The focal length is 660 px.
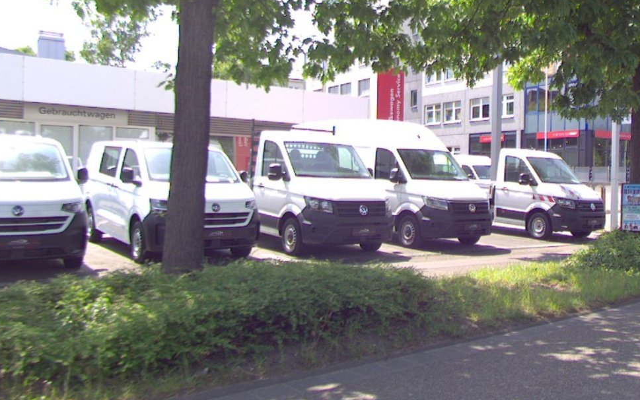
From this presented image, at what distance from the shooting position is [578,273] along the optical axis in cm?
961

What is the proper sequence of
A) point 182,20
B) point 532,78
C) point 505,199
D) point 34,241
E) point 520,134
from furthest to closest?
point 520,134, point 505,199, point 532,78, point 34,241, point 182,20

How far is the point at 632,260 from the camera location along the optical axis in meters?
10.1

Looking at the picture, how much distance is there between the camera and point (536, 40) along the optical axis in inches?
338

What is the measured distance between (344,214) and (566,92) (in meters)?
4.39

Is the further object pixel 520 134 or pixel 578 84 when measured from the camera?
pixel 520 134

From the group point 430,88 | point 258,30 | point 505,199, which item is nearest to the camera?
point 258,30

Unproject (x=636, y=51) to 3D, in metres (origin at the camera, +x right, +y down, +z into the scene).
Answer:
(5.43, -2.45, 10.67)

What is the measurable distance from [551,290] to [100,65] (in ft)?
49.3

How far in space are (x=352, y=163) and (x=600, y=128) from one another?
108 ft

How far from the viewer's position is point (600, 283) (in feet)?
29.6

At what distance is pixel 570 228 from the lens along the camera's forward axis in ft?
52.2

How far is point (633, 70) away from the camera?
11.5 metres

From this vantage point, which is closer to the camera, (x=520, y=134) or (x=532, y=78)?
(x=532, y=78)

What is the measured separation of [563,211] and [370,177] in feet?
19.3

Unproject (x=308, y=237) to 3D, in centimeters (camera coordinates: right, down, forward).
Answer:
(-16, 64, 1184)

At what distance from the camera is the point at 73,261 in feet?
33.8

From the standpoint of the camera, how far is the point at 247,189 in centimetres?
1148

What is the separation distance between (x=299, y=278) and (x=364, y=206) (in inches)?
211

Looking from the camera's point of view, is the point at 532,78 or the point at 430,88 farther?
the point at 430,88

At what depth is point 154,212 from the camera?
6882 millimetres

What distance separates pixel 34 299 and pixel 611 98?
385 inches

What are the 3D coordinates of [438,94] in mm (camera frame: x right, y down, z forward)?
(9998, -8576, 54262)
